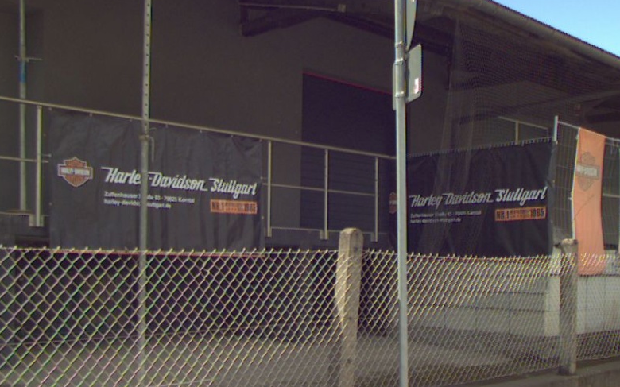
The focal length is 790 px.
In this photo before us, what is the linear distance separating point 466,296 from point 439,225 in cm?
100

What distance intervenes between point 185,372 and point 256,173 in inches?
112

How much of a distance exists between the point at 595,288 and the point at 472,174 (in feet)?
6.91

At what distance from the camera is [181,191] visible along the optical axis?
28.7 ft

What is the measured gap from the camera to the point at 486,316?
32.9 ft

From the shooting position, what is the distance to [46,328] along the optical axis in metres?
9.42

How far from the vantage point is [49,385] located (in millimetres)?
6682

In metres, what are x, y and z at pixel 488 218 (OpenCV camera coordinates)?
(2.24, 0.31, 10.06)

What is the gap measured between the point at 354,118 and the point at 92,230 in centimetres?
670

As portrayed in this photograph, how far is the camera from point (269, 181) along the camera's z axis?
9694mm

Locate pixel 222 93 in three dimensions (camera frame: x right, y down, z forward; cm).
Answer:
(-126, -138, 1144)

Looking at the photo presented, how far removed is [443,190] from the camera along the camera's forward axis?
1052 cm

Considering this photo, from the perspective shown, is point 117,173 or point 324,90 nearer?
point 117,173

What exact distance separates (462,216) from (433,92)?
16.1 feet

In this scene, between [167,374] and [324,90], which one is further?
[324,90]

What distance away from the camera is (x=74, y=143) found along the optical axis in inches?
313

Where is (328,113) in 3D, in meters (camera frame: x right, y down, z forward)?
(0.30, -1.28, 13.30)

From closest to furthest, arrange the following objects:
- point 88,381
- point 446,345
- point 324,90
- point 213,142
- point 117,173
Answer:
point 88,381
point 117,173
point 213,142
point 446,345
point 324,90

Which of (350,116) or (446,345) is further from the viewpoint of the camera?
(350,116)

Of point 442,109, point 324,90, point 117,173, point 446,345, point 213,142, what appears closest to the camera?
point 117,173

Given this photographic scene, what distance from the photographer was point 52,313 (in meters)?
9.44

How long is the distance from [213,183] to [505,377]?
3.76 metres

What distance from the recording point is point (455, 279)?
1043 centimetres
